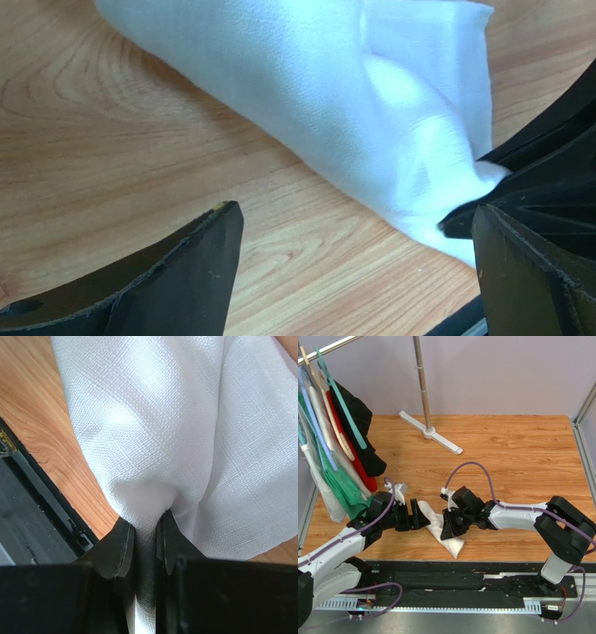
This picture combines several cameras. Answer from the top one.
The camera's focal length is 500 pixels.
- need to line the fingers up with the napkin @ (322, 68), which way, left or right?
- Left
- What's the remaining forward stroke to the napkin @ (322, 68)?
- 3.2 centimeters
